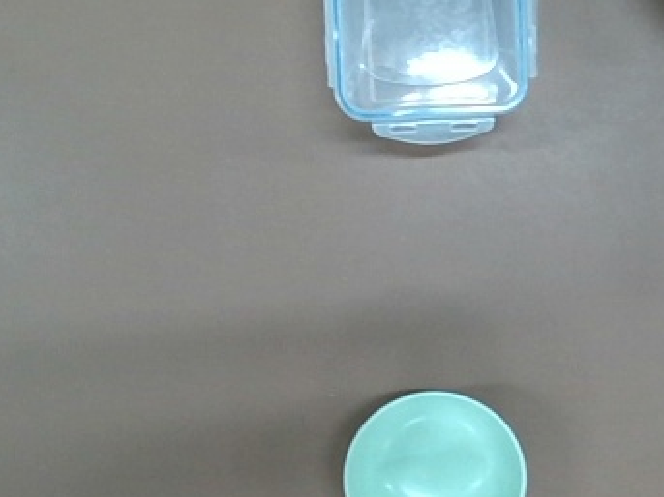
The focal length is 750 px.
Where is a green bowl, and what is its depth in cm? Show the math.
Location: (434, 476)
Opposite edges: (345, 478), (525, 478)
Span in pixels = 525 - 345 = 180 px
True span ≈ 13.6 cm
Distance = focal length * true span / span in pixels = 750 * 13.6 / 180 = 56.7 cm
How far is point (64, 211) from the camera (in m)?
0.573
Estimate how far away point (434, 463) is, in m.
0.594
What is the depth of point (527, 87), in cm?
56.3
